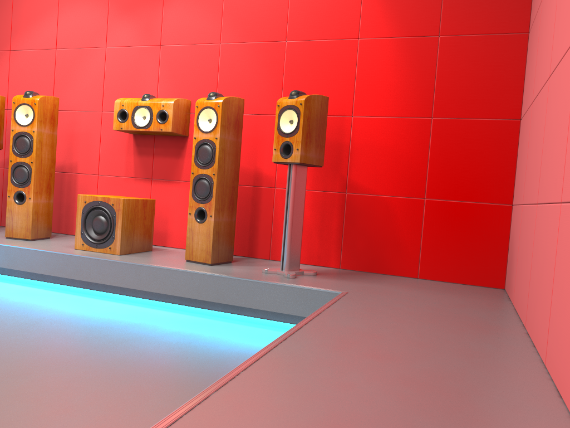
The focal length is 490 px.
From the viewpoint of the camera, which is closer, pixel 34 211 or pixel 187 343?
pixel 187 343

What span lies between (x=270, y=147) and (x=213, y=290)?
3.84 ft

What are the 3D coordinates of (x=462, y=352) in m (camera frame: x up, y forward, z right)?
(-0.45, 1.59, 0.57)

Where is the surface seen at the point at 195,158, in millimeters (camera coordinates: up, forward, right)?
(339, 3024, -547)

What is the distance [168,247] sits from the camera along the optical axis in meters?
3.68

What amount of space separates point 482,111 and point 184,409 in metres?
2.58

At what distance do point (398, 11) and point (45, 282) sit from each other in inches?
115

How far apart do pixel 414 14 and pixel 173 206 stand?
211cm

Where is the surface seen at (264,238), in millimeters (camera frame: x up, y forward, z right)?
(-172, 3434, -145)

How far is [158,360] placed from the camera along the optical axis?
6.60 feet

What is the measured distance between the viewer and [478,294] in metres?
2.69

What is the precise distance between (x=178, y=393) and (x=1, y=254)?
2127 millimetres

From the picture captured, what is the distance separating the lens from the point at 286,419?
3.35ft

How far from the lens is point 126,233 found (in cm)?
315

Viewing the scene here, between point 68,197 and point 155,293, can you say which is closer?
point 155,293

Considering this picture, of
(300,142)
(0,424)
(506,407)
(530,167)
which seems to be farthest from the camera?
(300,142)

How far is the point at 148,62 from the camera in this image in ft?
12.3

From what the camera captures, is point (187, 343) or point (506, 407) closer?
point (506, 407)

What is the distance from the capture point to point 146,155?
148 inches

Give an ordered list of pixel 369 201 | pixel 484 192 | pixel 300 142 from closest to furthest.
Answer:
pixel 300 142 < pixel 484 192 < pixel 369 201

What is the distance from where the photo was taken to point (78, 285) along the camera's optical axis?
128 inches

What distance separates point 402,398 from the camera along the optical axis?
1.18m

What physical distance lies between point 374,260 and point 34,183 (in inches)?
94.4
